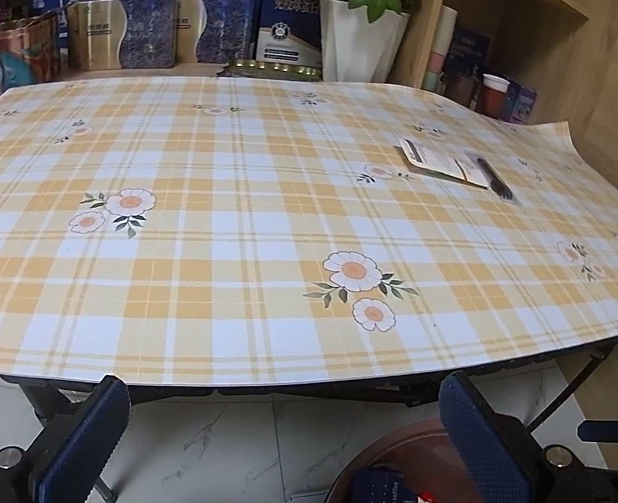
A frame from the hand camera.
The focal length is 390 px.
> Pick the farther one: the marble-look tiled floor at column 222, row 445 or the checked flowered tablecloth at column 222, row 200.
the marble-look tiled floor
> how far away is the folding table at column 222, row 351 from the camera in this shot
18.6 cm
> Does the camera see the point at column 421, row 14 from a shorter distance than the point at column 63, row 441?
no
